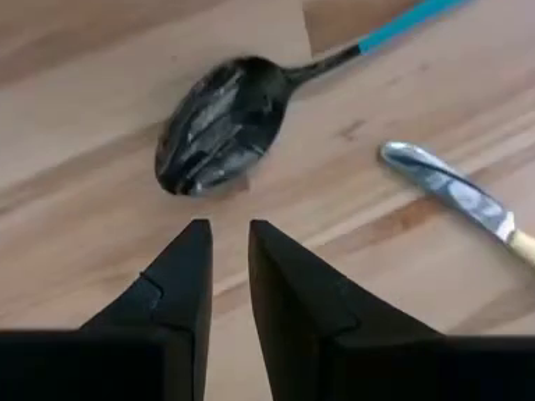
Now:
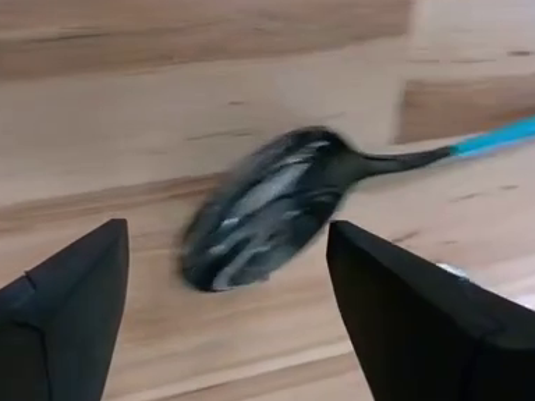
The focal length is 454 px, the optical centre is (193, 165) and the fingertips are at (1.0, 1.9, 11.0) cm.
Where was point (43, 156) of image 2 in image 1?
[53, 130]
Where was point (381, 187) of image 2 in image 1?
[314, 91]
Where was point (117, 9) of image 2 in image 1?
[72, 10]
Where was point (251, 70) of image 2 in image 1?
[178, 29]
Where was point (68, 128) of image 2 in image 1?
[64, 105]
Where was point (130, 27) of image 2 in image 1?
[84, 21]
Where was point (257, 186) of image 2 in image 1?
[198, 116]
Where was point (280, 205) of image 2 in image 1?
[222, 123]
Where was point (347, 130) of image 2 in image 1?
[266, 53]
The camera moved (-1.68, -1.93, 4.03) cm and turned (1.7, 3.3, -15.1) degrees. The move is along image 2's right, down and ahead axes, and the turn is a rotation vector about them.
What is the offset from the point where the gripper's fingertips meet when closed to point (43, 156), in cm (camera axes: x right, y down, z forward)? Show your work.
In image 1: (53, 130)
Lens distortion: small
With the camera's turn undone = (53, 130) rotated by (-1.7, -3.3, 15.1) degrees = (37, 104)
Parallax in y = 104 − 156 = -52 px
Pixels from centre = 104 − 165 = -61 px
Depth = (focal length × move down − pixels from centre × move ahead) ÷ parallax = (454 × (-1.93) − (-61) × 4.03) ÷ (-52) = (-876.22 − (-245.83)) ÷ (-52) = -630.39 ÷ (-52) = 12.1 cm
Right of the camera = (x − centre x) × depth ÷ focal length = (43 − 193) × 12.1 ÷ 454 = -4.0 cm
Down from the camera = (y − centre y) × depth ÷ focal length = (156 − 165) × 12.1 ÷ 454 = -0.2 cm
From the fingertips = (right, down, depth) − fingertips = (-4.0, -0.2, 12.1) − (1.0, 1.9, 11.0) = (-5.0, -2.1, 1.1) cm
Would the fingertips close on that exact spot? no
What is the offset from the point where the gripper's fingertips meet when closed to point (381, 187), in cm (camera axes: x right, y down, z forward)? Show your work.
In image 1: (314, 91)
Lens distortion: small
With the camera's turn undone = (314, 91) rotated by (-1.7, -3.3, 15.1) degrees = (299, 136)
Parallax in x = 299 − 381 = -82 px
Pixels from centre = 299 − 193 = 106 px
Depth = (focal length × move right − pixels from centre × move ahead) ÷ parallax = (454 × (-1.68) − 106 × 4.03) ÷ (-82) = (-762.72 − 427.18) ÷ (-82) = -1189.9 ÷ (-82) = 14.5 cm
Right of the camera = (x − centre x) × depth ÷ focal length = (381 − 193) × 14.5 ÷ 454 = 6.0 cm
Down from the camera = (y − centre y) × depth ÷ focal length = (187 − 165) × 14.5 ÷ 454 = 0.7 cm
From the fingertips = (right, down, depth) − fingertips = (6.0, 0.7, 14.5) − (1.0, 1.9, 11.0) = (5.0, -1.2, 3.5) cm
Would the fingertips close on that exact spot? no
